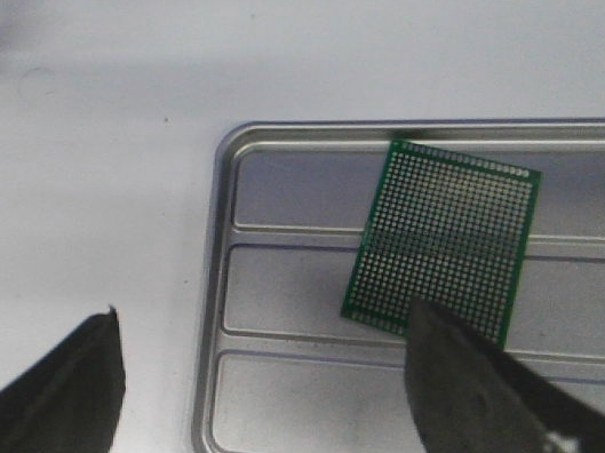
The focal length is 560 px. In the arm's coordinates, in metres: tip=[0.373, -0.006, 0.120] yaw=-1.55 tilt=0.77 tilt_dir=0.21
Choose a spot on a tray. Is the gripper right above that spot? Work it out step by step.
Tray: pixel (300, 399)
Where the gripper would land: (318, 386)
Offset right in the image ≈ -0.007 m
Offset up in the image ≈ -0.005 m
Image right, in the arm's axes = (cos(yaw), sin(yaw)) = (cos(-1.55), sin(-1.55)) = (0.021, -1.000)
Image up, in the arm's axes = (-sin(yaw), cos(yaw)) = (1.000, 0.021)
Move = offset right * image right + offset up * image up = -0.007 * (0.021, -1.000) + (-0.005) * (1.000, 0.021) = (-0.005, 0.007) m
New position = tip + move = (0.373, -0.006) + (-0.005, 0.007) = (0.368, 0.001) m
Distance to move = sqrt((-0.005)^2 + 0.007^2) = 0.009 m
Lined up (within 0.02 m)? 0.009 < 0.02, so yes
